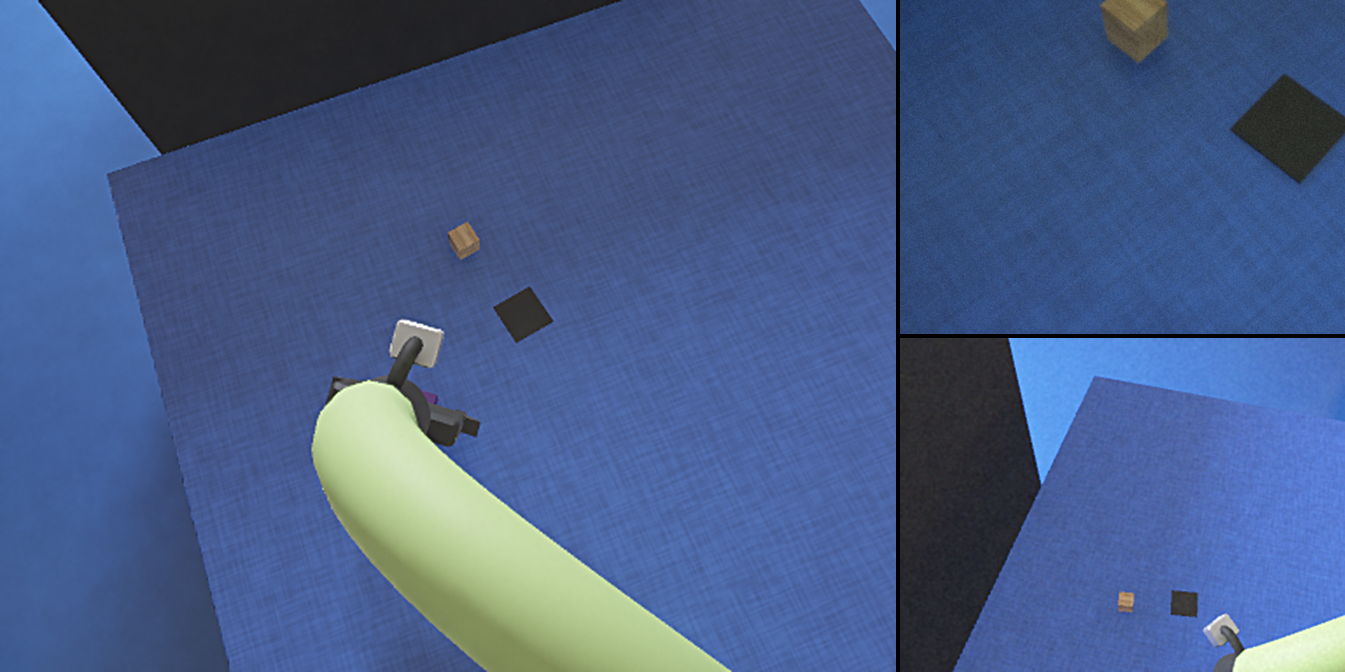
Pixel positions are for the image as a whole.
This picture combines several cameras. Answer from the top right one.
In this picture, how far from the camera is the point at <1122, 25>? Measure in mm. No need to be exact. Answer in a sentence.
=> That's 251 mm.
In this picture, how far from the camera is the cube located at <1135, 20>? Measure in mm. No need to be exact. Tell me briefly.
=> Close to 248 mm.
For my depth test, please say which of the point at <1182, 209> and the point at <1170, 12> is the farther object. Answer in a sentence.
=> I think the point at <1170, 12>.
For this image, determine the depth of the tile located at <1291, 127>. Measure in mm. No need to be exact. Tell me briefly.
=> Roughly 236 mm.
